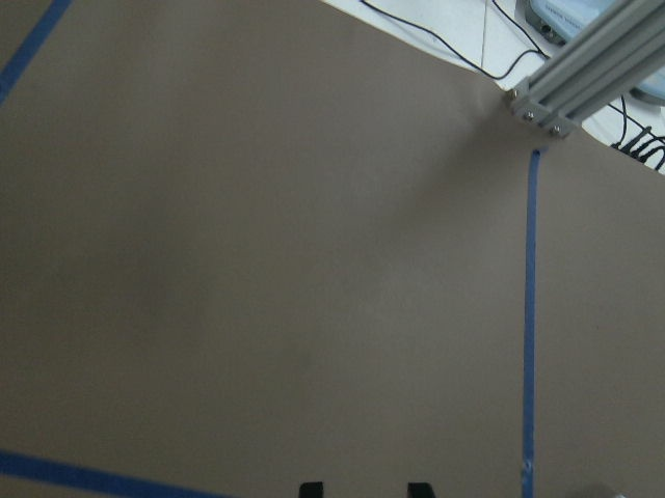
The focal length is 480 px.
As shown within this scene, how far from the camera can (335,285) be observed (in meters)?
0.307

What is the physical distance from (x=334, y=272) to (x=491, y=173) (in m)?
0.171

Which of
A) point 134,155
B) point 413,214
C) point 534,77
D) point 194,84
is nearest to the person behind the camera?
point 134,155

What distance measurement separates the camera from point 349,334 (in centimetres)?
30.1

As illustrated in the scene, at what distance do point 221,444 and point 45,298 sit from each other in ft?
0.385

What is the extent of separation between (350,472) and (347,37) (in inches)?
12.06

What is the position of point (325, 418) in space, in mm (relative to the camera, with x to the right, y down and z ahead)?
(-4, 97, 282)

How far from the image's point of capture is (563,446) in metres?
0.345

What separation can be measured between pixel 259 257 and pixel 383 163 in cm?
12.1

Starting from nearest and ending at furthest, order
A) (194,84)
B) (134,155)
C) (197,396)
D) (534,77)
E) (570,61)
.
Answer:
1. (197,396)
2. (134,155)
3. (194,84)
4. (570,61)
5. (534,77)

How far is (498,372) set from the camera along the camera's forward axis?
0.340 m

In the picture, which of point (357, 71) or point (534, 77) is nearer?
point (357, 71)

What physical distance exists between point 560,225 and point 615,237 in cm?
6.6

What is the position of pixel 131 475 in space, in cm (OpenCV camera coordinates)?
(-9.9, 11.0, 23.6)

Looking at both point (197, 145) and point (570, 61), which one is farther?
point (570, 61)

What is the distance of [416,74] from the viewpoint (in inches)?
15.32

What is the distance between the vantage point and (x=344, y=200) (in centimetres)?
32.8

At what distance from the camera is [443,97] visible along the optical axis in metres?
0.394

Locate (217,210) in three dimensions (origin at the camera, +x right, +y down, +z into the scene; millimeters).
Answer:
(-70, -25, 291)

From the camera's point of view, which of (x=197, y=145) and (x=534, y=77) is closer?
(x=197, y=145)

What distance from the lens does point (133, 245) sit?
0.873ft

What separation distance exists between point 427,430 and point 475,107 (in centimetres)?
26.2

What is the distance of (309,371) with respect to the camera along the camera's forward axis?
11.22 inches
